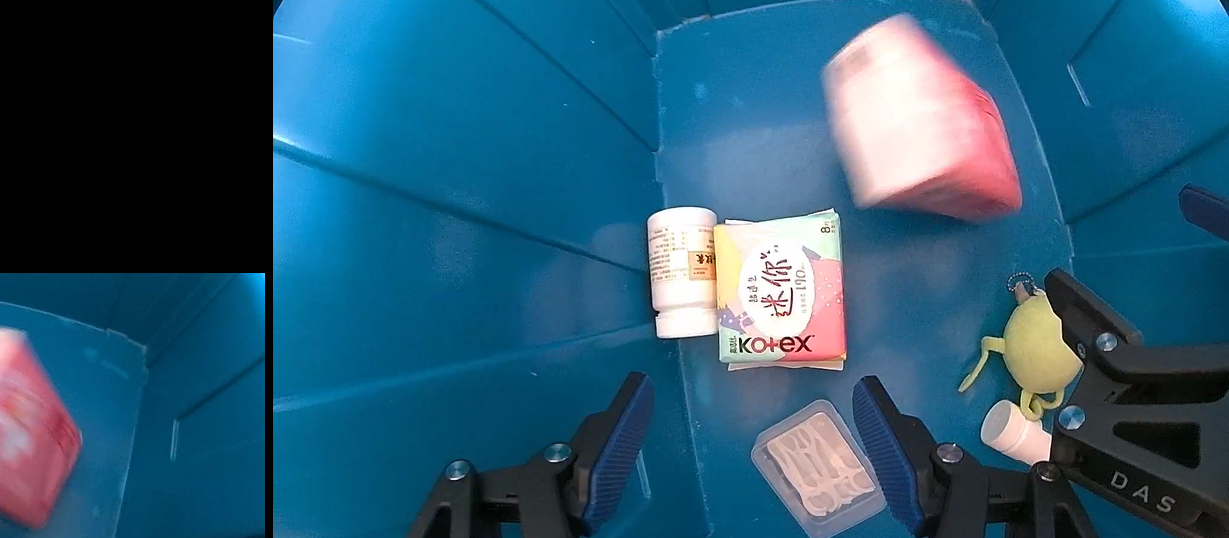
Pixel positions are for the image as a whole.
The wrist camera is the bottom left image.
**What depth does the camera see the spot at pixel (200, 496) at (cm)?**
15.6 centimeters

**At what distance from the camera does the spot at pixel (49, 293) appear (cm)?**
28.0 centimeters

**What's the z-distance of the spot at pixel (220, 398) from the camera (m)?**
0.177 meters

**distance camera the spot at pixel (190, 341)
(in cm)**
24.0 centimeters

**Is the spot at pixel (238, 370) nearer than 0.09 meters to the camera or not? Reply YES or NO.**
NO

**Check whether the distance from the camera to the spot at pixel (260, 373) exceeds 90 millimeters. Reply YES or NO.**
YES

